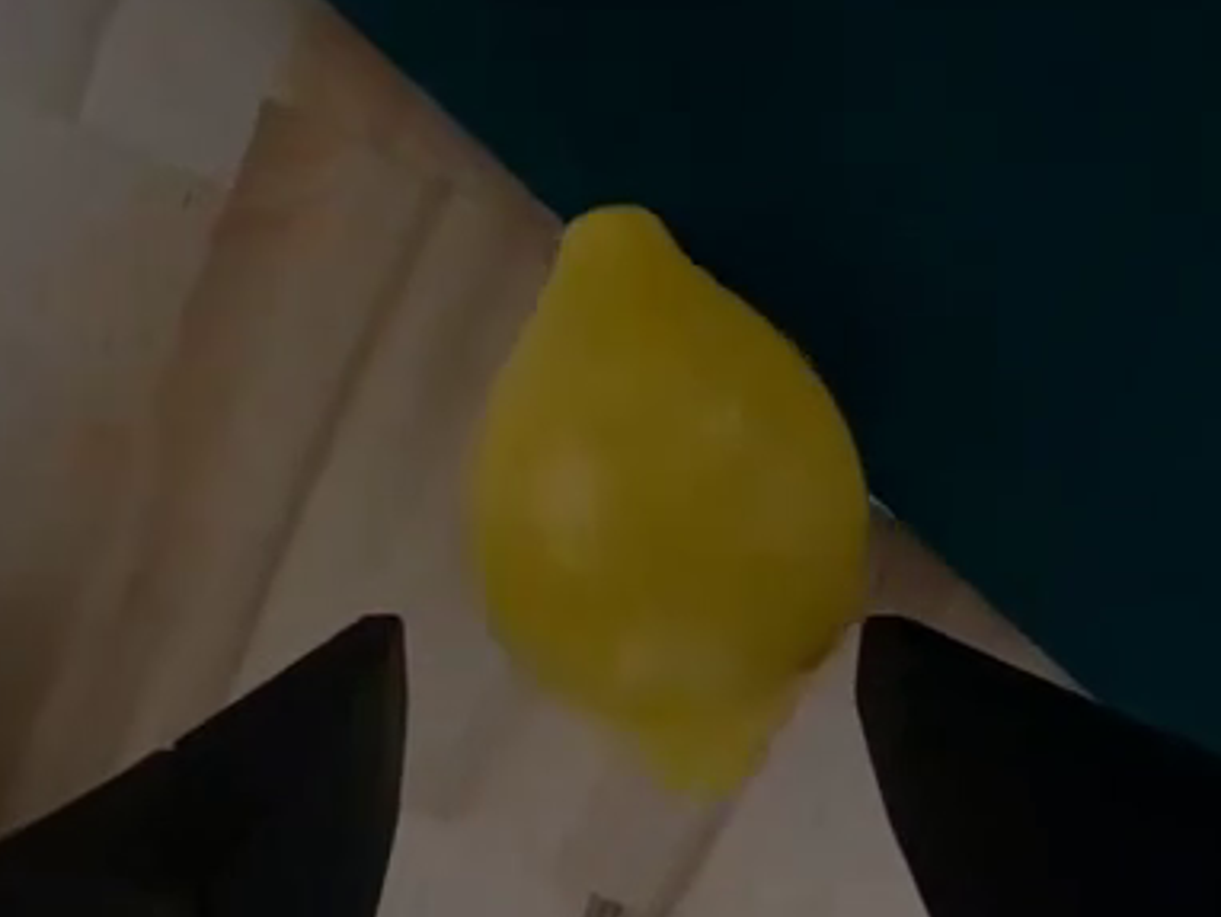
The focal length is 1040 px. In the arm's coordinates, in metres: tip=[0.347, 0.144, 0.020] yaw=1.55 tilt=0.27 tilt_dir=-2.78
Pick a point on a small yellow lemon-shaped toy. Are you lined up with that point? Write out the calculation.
Small yellow lemon-shaped toy: at (666, 500)
Spot straight below the gripper: (640, 674)
Offset right in the image ≈ 0.003 m
Offset up in the image ≈ 0.018 m
Image right, in the arm's axes = (cos(yaw), sin(yaw)) = (cos(1.55), sin(1.55)) = (0.021, 1.000)
Image up, in the arm's axes = (-sin(yaw), cos(yaw)) = (-1.000, 0.021)
Move = offset right × image right + offset up × image up = 0.003 × (0.021, 1.000) + 0.018 × (-1.000, 0.021) = (-0.018, 0.003) m
New position = tip + move = (0.347, 0.144) + (-0.018, 0.003) = (0.329, 0.147) m
Length of the move = √((-0.018)² + 0.003²) = 0.018 m
Lined up (within 0.02 m)? 0.018 < 0.02, so yes
